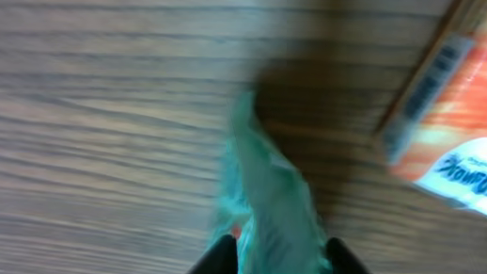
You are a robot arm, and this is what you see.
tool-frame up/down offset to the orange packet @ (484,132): up 1.3 in
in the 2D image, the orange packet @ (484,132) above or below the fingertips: above
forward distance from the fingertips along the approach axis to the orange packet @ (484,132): 0.6 in
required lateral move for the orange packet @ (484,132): right
